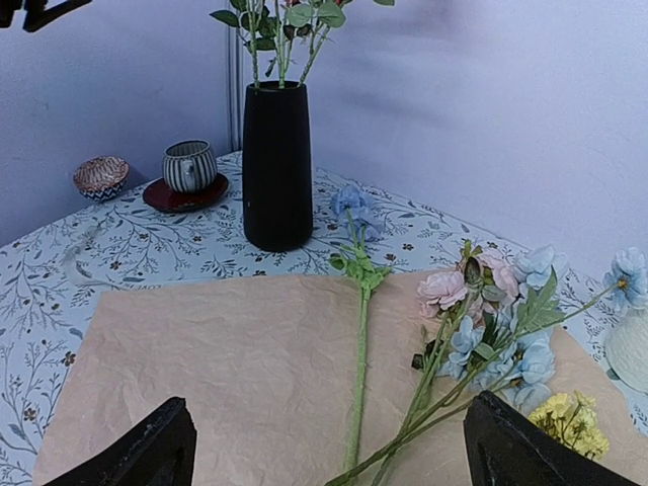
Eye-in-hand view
**Suppose the vase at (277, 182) leans over sideways onto the pale blue bloom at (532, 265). Which side of the vase should be propped, right or left, camera's view?**
right

**If motion from the vase's position to the pale blue bloom's position continued one more equal step, would it end up to the right or left of the pale blue bloom?**
right

